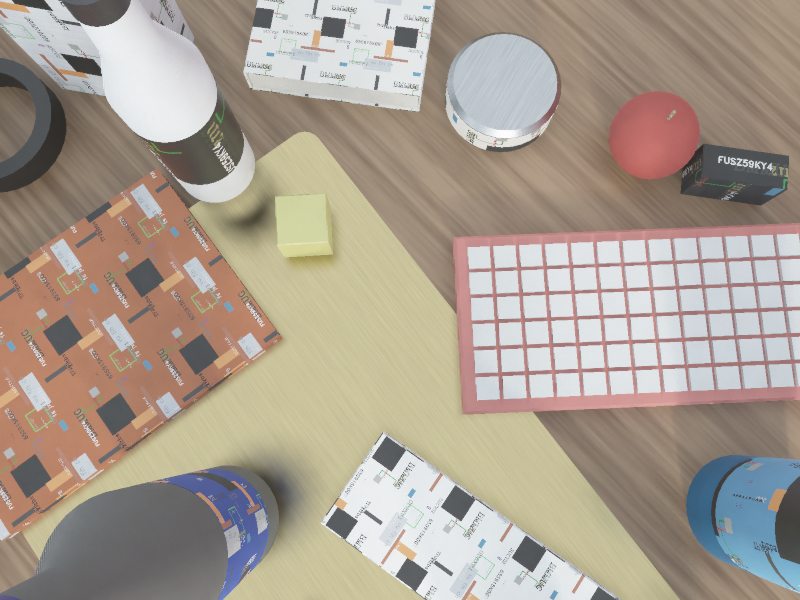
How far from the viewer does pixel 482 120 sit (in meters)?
0.507

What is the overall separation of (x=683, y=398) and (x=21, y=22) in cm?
51.4

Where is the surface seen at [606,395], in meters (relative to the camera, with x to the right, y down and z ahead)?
(0.147, 0.068, 0.493)

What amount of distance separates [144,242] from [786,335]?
1.550 ft

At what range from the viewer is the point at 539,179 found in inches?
21.11

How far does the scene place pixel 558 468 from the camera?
0.497 metres

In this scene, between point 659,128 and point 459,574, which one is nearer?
point 459,574

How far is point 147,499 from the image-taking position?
0.308 metres

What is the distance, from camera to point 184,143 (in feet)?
1.390

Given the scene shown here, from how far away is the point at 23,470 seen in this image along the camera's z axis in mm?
483

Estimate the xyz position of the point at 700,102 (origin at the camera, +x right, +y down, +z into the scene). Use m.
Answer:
(0.237, -0.156, 0.548)

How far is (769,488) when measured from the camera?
39.8 cm

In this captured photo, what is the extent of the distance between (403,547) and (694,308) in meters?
0.267

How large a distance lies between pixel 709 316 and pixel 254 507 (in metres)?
0.341

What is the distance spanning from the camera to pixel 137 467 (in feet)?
1.628

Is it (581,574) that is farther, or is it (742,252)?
(742,252)

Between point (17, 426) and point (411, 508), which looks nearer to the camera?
point (411, 508)

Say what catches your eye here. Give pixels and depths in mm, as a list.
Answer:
- box (735, 174): 497 mm
- can (502, 91): 511 mm
